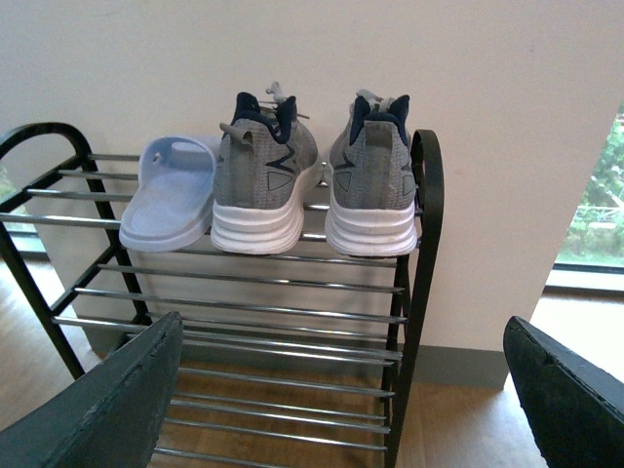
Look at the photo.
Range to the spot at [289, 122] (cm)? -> roughly 34.6 centimeters
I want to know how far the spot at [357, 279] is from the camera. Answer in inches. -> roughly 26.4 inches
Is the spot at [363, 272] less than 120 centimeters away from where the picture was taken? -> yep
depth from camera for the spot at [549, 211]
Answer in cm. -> roughly 57.3 centimeters
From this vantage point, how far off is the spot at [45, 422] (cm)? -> roughly 6.2 centimeters
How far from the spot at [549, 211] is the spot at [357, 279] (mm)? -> roughly 312 millimeters
